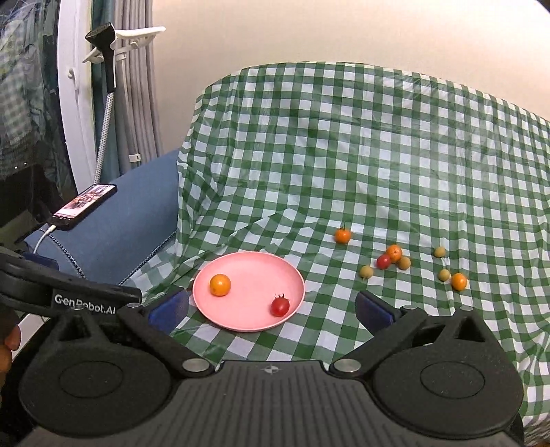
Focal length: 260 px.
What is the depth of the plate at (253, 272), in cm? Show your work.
Real size ~ 19.8 cm
Edges: (192, 293), (305, 290)
Size in pixels = sqrt((305 - 192)**2 + (293 - 290)**2) = 113 px
Depth = focal length * real size / size in pixels = 260 * 19.8 / 113 = 45.6 cm
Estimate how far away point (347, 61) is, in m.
0.71
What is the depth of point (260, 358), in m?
0.35
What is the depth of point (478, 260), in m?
0.48
